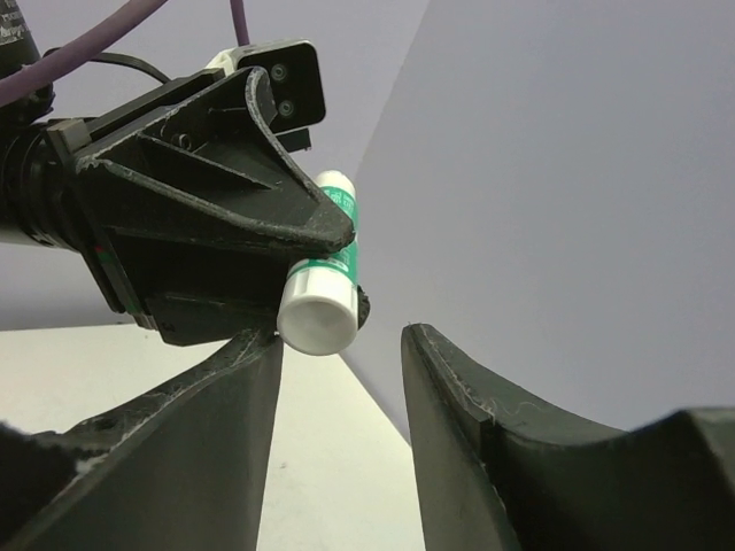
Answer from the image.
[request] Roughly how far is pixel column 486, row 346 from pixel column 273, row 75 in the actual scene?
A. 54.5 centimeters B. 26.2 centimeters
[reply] A.
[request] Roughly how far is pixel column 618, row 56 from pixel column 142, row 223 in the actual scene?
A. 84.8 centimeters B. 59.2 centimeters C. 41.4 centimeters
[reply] B.
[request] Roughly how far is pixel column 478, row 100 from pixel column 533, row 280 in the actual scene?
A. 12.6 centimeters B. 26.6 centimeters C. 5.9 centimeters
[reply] B.
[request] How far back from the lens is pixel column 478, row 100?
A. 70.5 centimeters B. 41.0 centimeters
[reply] A.
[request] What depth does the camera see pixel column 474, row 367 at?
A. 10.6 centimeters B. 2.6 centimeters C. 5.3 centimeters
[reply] A.
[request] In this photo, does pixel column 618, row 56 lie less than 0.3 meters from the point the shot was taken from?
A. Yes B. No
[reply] B.
